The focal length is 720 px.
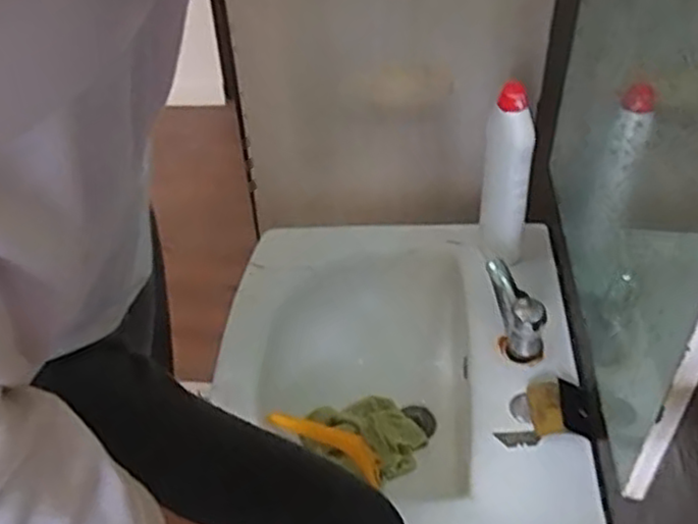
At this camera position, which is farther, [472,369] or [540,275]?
[540,275]

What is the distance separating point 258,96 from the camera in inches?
45.30

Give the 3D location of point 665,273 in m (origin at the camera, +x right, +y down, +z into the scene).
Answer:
(0.434, 0.016, 0.985)

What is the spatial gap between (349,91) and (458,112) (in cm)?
17.5

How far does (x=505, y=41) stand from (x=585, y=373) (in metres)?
0.459

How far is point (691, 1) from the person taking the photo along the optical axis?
1.613 feet

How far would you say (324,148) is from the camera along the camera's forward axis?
1172mm

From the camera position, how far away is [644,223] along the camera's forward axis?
3.237 feet

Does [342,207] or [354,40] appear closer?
[354,40]

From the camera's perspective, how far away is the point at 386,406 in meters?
0.992

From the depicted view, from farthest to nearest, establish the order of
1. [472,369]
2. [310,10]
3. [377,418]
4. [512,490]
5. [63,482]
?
[310,10] → [377,418] → [472,369] → [512,490] → [63,482]

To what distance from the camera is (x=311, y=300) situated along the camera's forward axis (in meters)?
1.016

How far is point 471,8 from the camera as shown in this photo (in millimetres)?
984

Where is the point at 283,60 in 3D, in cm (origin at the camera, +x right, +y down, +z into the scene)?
(-10.2, -31.4, 112.1)

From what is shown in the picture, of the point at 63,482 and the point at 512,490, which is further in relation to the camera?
the point at 512,490

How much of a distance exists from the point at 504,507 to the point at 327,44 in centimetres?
70.9

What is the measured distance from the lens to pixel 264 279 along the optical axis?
1028mm

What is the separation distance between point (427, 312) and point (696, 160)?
38.5 centimetres

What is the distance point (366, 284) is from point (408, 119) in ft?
0.925

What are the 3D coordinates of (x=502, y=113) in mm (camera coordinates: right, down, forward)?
(181, -174, 845)

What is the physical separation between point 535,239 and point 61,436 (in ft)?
2.838

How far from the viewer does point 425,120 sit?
1.110 meters

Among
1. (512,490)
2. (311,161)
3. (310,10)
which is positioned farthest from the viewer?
(311,161)
